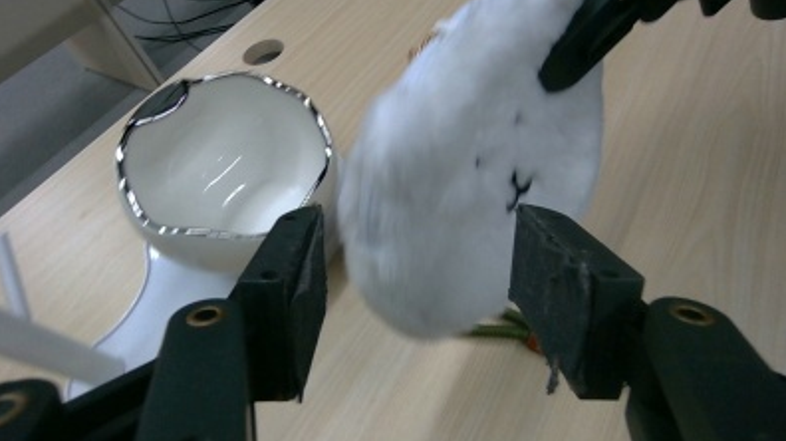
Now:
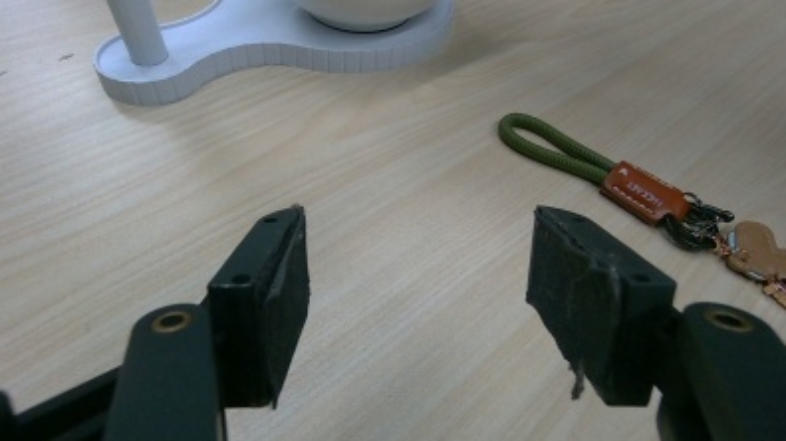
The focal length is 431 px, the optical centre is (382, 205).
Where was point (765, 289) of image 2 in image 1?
hidden
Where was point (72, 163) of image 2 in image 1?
out of view
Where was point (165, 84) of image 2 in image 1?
hidden
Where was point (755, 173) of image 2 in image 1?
[665, 247]
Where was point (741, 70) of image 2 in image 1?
[630, 106]
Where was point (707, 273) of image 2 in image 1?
hidden
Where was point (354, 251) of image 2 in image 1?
out of view
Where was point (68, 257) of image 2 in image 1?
out of view
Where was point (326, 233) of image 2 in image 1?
out of view
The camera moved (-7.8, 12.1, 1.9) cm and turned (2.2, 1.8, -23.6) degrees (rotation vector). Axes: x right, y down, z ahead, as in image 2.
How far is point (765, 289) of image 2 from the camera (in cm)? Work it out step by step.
Match in image 1: hidden, so can't triangulate
Depth by eye ≈ 19.3 cm
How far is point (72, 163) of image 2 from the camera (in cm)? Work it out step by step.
Match in image 1: out of view, so can't triangulate
Depth by eye ≈ 20.3 cm
